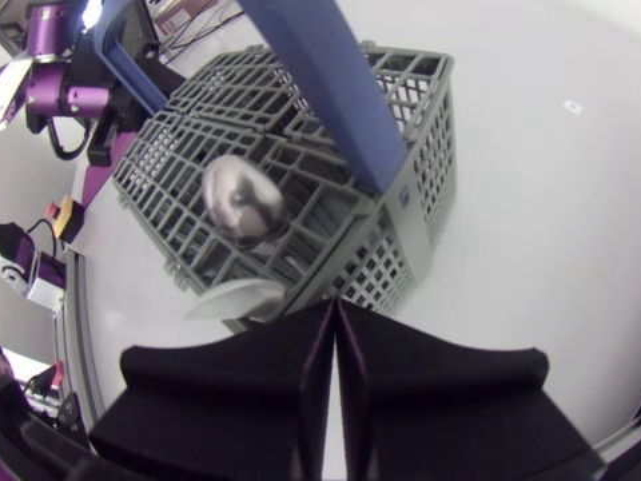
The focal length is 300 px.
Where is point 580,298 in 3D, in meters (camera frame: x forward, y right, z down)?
(0.142, 0.169, 0.041)

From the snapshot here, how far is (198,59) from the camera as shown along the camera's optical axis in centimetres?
62.6

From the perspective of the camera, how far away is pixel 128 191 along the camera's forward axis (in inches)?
6.45

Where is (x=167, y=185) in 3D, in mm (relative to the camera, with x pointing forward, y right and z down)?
(152, -86, -30)

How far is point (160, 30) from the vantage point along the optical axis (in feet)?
4.68

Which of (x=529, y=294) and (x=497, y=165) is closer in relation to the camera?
(x=529, y=294)

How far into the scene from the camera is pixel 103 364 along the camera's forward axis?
0.30m

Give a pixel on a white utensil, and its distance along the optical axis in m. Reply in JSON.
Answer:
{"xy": [238, 297], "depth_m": 0.098}

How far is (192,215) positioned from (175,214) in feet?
0.06

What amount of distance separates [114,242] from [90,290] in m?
0.09

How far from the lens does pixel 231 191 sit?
0.338 ft

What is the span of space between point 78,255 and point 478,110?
24.91 inches

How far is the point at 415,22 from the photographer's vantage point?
0.34 metres

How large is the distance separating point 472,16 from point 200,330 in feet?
1.68

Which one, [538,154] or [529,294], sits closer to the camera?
[529,294]

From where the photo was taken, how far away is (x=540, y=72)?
0.22 m

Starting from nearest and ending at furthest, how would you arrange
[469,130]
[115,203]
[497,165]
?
[497,165] < [469,130] < [115,203]

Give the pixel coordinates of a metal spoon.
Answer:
[242,199]

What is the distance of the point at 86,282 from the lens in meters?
0.40
